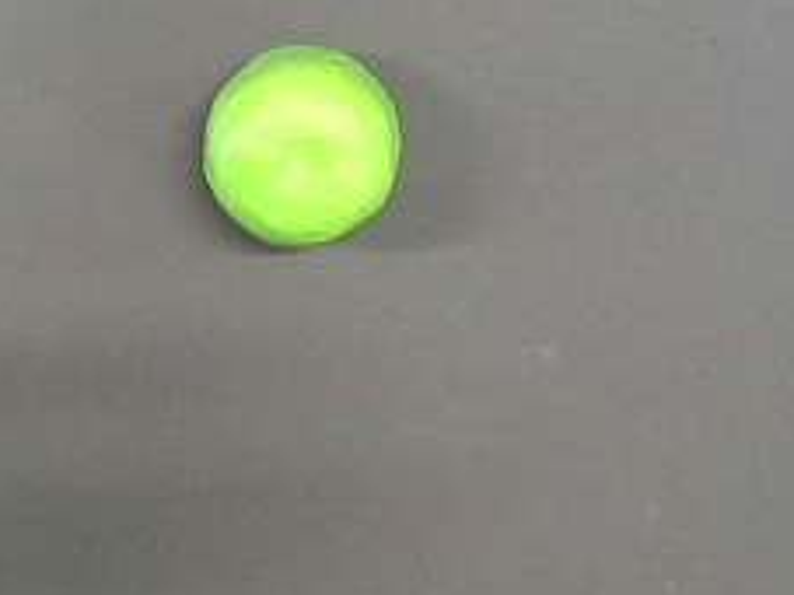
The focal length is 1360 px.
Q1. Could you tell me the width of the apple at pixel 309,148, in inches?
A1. 3.1 in.

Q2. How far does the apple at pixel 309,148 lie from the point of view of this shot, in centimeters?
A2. 50.9 cm.

